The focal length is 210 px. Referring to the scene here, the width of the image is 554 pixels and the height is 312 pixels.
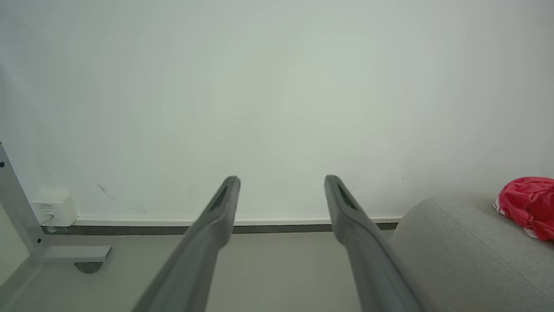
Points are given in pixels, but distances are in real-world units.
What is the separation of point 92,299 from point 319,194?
2.364ft

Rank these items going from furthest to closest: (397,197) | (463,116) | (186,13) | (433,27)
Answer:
(397,197) > (463,116) > (433,27) > (186,13)

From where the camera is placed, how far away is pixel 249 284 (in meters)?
0.62

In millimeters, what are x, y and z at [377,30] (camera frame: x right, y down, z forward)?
(263, -356, 547)

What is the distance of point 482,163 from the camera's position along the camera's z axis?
826 mm

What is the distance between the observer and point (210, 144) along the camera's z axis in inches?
24.27

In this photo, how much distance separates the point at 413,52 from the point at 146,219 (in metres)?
0.97

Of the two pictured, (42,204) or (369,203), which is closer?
(42,204)

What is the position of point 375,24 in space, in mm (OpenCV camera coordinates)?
(255, -368, 539)

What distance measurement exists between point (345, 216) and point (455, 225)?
0.56 m

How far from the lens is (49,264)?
57.1 cm

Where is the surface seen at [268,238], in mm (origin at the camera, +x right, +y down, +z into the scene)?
(-36, 273, 790)

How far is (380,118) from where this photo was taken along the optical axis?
666mm

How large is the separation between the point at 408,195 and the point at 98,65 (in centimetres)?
108.6

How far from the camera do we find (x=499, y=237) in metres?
0.41

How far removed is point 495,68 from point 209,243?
0.99m

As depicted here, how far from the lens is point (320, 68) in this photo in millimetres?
569

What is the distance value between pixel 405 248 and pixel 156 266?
0.73 metres

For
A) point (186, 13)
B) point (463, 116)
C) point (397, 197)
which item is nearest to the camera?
point (186, 13)

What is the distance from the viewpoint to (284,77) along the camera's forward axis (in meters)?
0.57

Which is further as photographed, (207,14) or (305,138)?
(305,138)

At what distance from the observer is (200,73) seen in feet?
1.74
